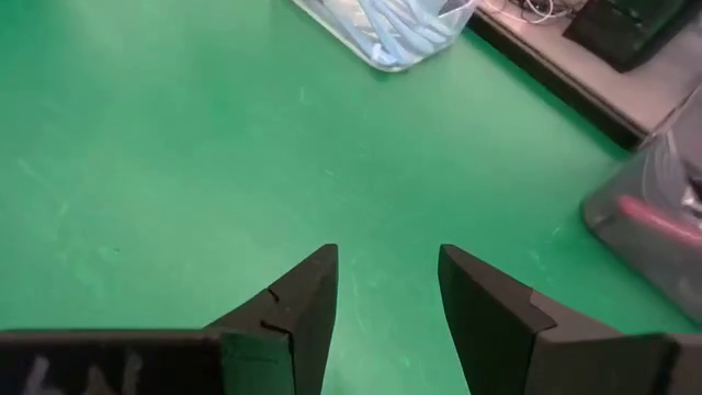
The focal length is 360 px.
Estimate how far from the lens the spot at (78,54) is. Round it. 26cm.
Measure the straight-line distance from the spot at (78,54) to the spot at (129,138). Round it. 9cm.
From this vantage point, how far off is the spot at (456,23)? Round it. 34cm.
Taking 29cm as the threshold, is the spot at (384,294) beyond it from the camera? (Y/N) N.
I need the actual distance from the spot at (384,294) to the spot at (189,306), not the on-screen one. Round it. 11cm.
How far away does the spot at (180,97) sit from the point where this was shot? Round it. 26cm.
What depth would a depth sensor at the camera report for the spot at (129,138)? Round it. 23cm.
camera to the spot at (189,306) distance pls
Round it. 19cm.
